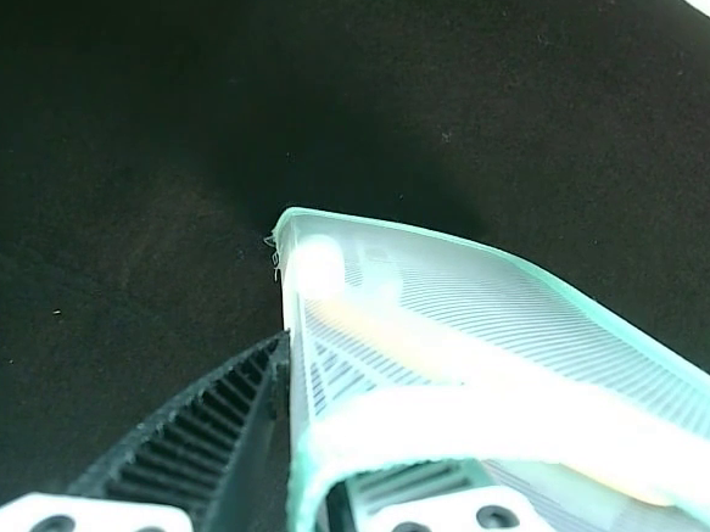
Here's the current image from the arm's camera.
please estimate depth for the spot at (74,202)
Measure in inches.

8.3 inches

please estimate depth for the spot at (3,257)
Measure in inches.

8.3 inches

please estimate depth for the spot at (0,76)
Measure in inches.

8.0 inches

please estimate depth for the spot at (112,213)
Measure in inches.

8.4 inches

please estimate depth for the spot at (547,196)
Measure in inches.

9.3 inches

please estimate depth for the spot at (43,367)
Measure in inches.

8.5 inches

